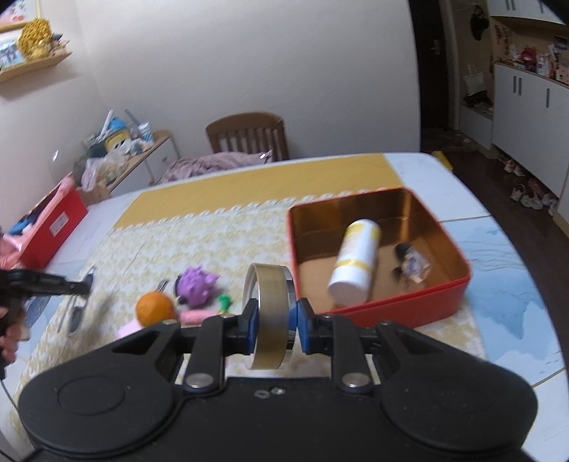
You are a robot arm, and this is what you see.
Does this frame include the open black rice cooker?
Nope

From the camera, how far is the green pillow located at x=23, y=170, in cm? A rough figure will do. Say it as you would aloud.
No green pillow in this image

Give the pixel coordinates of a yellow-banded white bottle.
x=355, y=265

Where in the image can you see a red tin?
x=391, y=309

